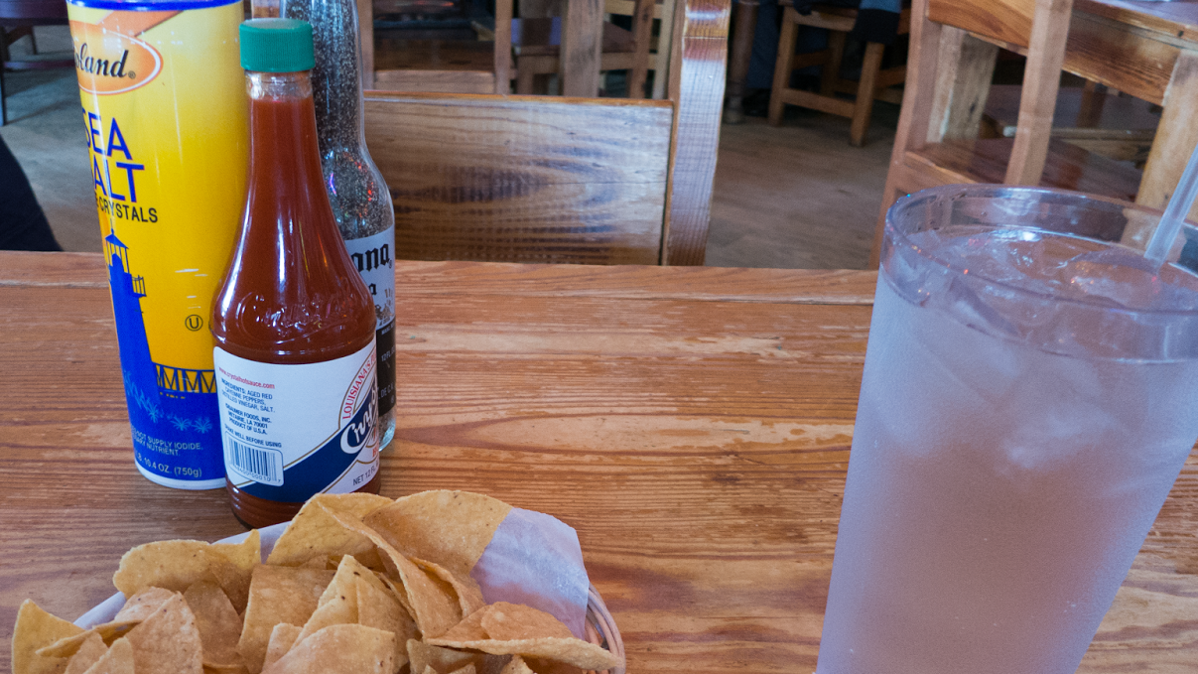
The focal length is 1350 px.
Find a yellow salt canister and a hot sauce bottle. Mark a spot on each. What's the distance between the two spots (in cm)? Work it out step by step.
Yellow salt canister: at (166, 200), depth ≈ 51.9 cm
Hot sauce bottle: at (290, 309), depth ≈ 50.6 cm
Gap in the image plane ≈ 6.6 cm
Depth gap = 51.9 - 50.6 = 1.3 cm
Distance = √(gap in the image plane² + depth gap²) = √(6.6² + 1.3²) = 6.7 cm
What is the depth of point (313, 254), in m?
0.510
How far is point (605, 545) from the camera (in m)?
0.572
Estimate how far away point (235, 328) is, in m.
0.510
